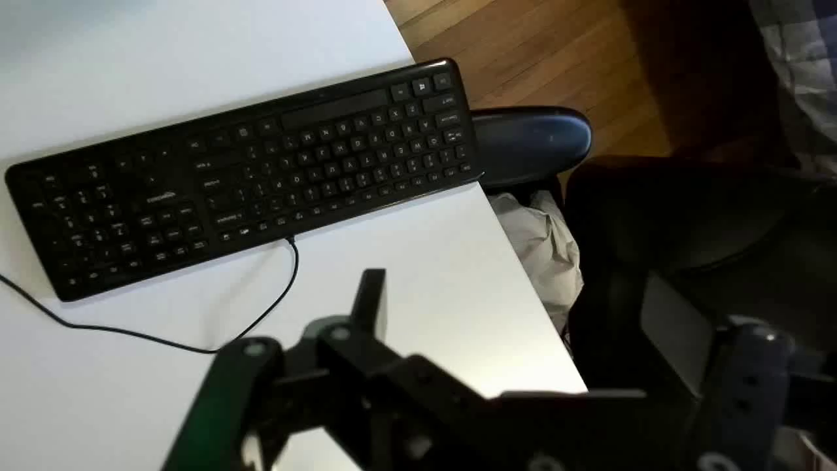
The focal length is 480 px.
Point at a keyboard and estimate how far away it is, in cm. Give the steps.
Location: (140, 205)
Endpoints: (29, 236), (471, 125)
Size in pixels = √((471 − 29)² + (236 − 125)²) = 456 px
Actual size ≈ 45.1 cm
Distance = focal length × actual size ÷ size in pixels = 480 × 45.1 ÷ 456 = 47.5 cm
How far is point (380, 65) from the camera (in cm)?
51.1
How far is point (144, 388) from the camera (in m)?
0.536
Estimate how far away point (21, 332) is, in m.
0.492
